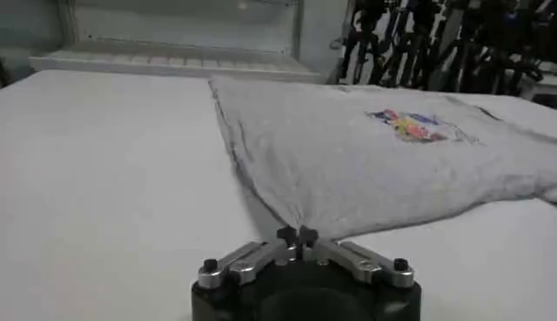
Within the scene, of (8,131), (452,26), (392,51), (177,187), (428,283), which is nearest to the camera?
(428,283)

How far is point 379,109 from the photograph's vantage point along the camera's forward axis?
1.599ft

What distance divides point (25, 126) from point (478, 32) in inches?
65.53

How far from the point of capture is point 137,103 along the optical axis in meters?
0.398

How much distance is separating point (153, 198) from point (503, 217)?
31.0 centimetres

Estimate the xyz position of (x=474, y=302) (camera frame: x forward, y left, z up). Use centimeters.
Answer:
(18.1, -12.5, -8.8)

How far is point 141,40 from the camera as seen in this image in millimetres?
1183

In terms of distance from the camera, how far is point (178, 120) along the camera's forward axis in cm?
36.7

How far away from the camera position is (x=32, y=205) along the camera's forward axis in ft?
0.699

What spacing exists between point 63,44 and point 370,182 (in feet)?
4.093

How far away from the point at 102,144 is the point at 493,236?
1.235 ft

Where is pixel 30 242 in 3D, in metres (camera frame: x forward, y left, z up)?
(0.184, 0.161, -0.051)

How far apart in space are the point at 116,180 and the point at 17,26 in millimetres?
945

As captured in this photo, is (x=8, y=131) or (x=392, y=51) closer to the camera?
(x=8, y=131)

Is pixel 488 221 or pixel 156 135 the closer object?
pixel 488 221

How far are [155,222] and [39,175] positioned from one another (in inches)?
4.81

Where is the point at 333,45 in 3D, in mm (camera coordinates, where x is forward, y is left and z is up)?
(1369, -260, 564)

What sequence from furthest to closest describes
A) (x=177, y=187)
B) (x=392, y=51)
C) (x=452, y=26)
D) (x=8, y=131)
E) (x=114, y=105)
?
1. (x=452, y=26)
2. (x=392, y=51)
3. (x=114, y=105)
4. (x=8, y=131)
5. (x=177, y=187)

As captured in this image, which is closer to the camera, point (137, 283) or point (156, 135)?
point (137, 283)

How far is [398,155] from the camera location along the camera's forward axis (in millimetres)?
342

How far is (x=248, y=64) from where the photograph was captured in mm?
986

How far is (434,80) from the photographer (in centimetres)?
148.1

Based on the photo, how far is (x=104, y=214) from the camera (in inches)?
8.40
